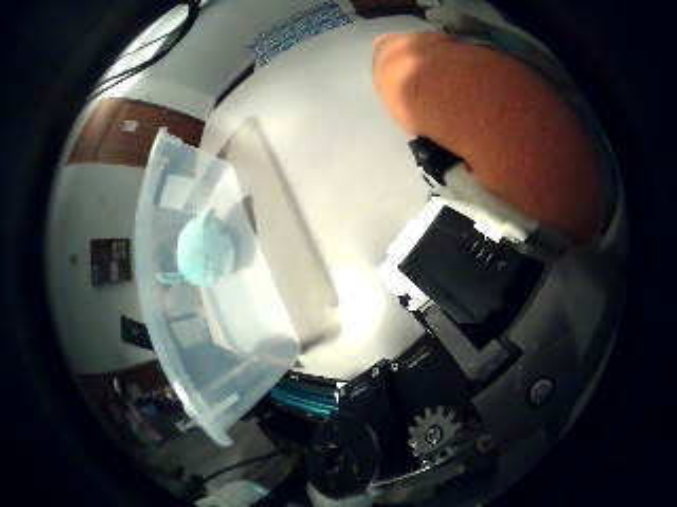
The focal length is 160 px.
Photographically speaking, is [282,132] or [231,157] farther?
[231,157]

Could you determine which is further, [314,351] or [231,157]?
[231,157]

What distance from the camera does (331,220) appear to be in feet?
0.669

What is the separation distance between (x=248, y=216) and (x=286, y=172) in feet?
0.348

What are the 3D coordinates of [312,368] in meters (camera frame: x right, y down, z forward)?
(-0.039, 0.196, 0.224)

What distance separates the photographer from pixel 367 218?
0.609ft

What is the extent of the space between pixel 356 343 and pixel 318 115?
34.6cm

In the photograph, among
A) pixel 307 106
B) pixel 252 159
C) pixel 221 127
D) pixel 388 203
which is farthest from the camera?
pixel 221 127

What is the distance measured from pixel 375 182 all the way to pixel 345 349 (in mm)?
223

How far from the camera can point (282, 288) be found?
0.239 meters

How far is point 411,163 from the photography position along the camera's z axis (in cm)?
16.1

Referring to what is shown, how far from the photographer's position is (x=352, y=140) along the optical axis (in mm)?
188

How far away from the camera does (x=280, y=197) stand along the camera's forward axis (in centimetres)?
23.7

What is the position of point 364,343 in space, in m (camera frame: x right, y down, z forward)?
(0.038, 0.123, 0.190)

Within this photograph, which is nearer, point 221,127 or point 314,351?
point 314,351

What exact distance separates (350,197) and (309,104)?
0.650 feet

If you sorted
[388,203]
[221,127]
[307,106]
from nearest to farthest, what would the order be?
[388,203], [307,106], [221,127]

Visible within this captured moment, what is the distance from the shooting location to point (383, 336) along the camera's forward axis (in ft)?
0.591

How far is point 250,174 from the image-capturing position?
267 millimetres

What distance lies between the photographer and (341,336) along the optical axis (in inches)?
7.97

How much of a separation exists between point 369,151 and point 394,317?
0.208 meters

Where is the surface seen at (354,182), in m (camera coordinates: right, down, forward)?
(0.023, -0.084, 0.190)
